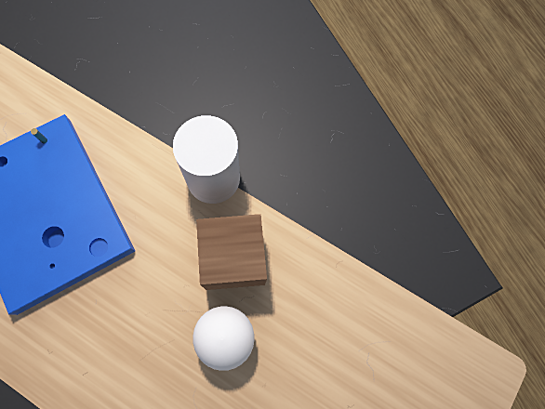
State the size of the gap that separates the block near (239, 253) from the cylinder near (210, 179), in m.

0.023

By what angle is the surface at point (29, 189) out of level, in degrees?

0

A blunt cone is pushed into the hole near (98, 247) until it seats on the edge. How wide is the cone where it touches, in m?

0.014

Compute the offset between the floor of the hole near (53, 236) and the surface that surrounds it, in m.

0.012

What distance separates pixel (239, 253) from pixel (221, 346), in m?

0.061

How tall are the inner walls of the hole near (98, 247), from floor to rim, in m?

0.003

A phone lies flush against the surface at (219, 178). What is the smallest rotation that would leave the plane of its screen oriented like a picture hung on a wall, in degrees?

0

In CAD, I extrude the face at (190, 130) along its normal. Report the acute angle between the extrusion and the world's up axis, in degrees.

0

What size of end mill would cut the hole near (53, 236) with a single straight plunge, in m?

0.017

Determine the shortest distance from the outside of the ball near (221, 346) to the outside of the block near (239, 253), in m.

0.014

